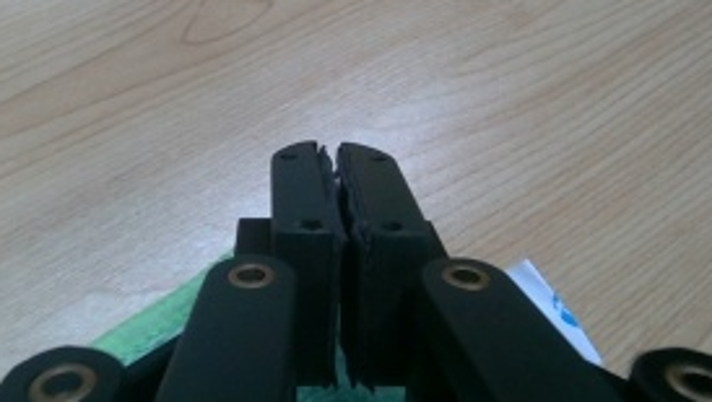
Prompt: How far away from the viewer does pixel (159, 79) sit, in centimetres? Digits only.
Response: 15.0

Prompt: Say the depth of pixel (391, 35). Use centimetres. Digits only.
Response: 17.7

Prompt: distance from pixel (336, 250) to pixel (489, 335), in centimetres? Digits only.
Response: 2.8

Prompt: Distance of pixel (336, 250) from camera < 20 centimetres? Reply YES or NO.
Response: YES

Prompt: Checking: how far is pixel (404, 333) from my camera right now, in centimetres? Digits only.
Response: 8.8

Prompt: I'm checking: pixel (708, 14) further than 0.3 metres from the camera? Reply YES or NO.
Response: NO

